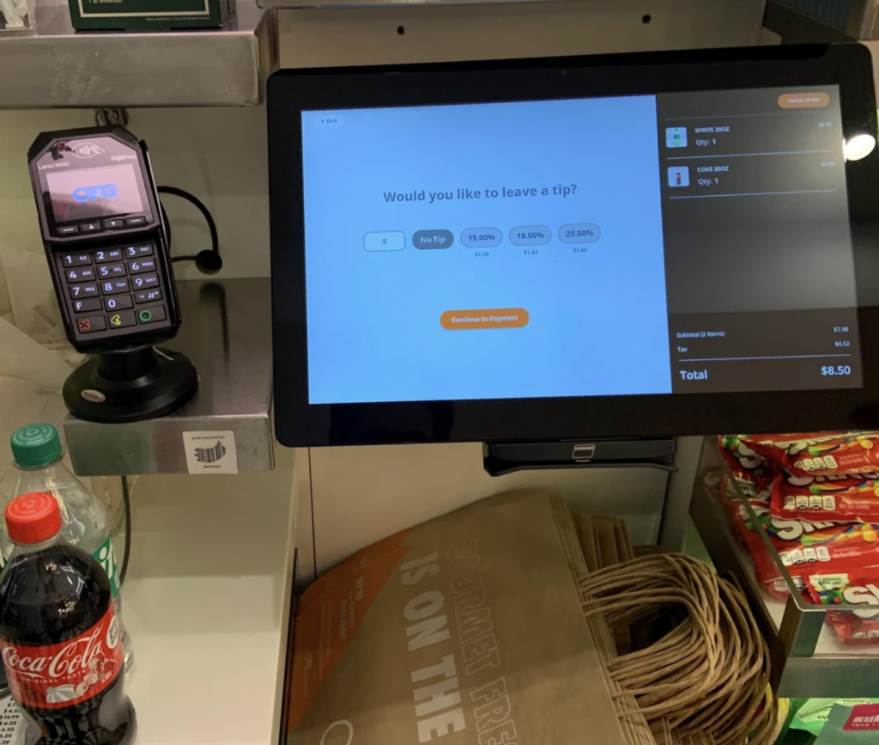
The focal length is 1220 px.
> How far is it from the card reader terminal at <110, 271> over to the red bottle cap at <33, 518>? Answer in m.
0.151 m
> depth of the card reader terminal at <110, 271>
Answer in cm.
71.7 cm
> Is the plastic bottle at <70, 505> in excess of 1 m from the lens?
No
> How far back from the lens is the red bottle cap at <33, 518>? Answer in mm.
659 mm
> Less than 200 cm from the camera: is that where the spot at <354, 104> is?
Yes
